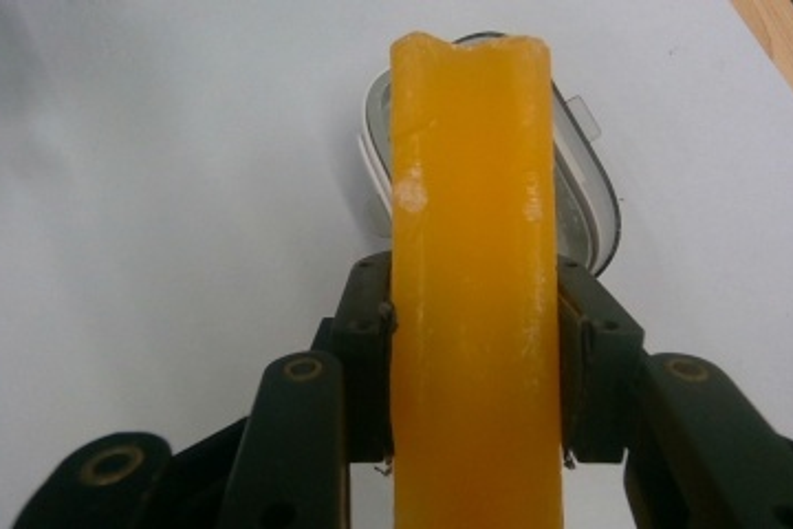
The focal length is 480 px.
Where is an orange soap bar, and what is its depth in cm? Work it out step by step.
Position in the image: (474, 281)
Opposite edges: (392, 283), (555, 279)
Apparent size = √((555 - 392)² + (283 - 279)²) = 163 px
Real size ≈ 2.9 cm
Distance = focal length · real size / apparent size = 480 · 2.9 / 163 = 8.5 cm
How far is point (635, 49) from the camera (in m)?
0.28
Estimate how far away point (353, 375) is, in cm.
7.8
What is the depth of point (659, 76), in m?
0.27
